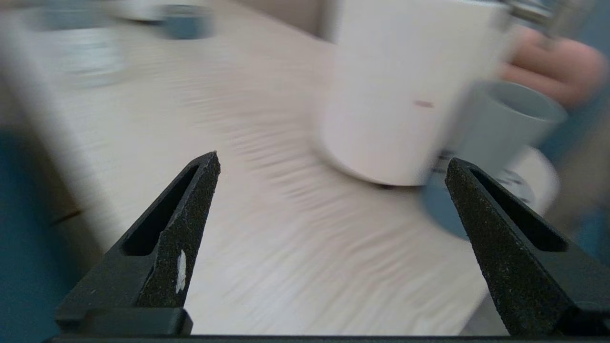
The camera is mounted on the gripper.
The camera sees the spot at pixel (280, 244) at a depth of 35 cm.
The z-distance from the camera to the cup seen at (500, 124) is 32 cm.
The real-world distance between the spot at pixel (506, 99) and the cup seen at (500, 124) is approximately 7 cm.
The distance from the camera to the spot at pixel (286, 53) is 79 cm.
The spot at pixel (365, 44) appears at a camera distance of 34 cm.
